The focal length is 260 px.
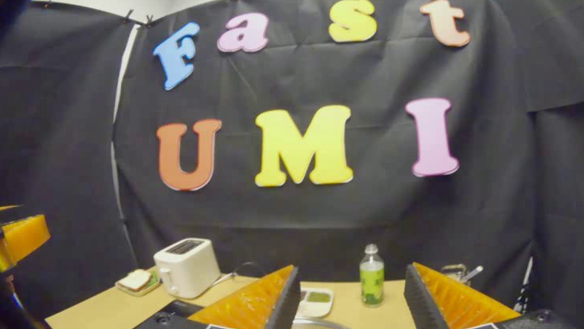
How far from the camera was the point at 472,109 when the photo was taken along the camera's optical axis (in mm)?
744

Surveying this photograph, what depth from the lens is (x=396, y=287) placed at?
65.7cm

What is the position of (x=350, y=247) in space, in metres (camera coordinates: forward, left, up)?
(0.871, -0.204, -0.341)

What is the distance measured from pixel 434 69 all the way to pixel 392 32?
24.4 centimetres

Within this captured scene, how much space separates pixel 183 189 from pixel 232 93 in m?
0.475

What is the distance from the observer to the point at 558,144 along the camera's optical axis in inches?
18.89

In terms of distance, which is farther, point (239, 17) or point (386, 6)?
point (239, 17)

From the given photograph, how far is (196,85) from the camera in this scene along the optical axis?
1.002m

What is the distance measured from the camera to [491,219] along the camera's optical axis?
0.718 meters

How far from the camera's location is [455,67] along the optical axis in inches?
29.96

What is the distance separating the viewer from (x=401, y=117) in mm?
834

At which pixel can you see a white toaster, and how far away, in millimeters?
(185, 267), 659 millimeters

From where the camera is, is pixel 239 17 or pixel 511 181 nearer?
pixel 511 181

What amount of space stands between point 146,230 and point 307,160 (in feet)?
2.609

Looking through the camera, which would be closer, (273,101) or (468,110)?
(468,110)

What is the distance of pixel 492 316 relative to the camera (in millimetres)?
59

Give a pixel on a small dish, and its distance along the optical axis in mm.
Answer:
[317,302], 628 mm

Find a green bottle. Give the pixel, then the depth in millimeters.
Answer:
[371, 278], 568 millimeters

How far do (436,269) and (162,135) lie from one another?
1.257 metres

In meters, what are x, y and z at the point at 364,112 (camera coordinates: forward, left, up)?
(0.873, -0.253, 0.210)
